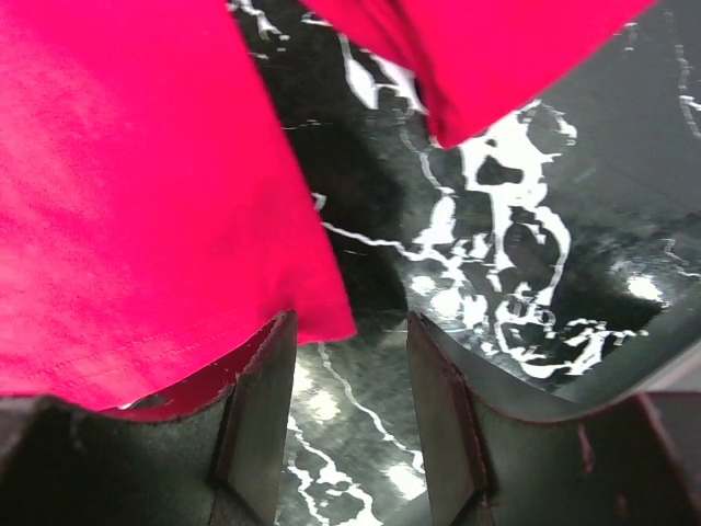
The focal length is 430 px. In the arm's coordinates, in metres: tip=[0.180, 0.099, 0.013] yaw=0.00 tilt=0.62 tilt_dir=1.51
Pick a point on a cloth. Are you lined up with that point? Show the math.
Cloth: pixel (161, 229)
Spot straight below the gripper: (349, 316)
Gap right in the image ≈ -0.061 m
Gap up in the image ≈ 0.033 m
Image right, in the arm's axes = (cos(yaw), sin(yaw)) = (cos(0.00), sin(0.00)) = (1.000, 0.000)
Image up, in the arm's axes = (-sin(yaw), cos(yaw)) = (0.000, 1.000)
Move = gap right * image right + gap up * image up = -0.061 * (1.000, 0.000) + 0.033 * (0.000, 1.000) = (-0.061, 0.033) m
Goal = tip + move = (0.180, 0.099) + (-0.061, 0.033) = (0.119, 0.132) m
Length of the move = sqrt((-0.061)^2 + 0.033^2) = 0.069 m
Lined up (within 0.02 m)? 0.069 >= 0.02, so no
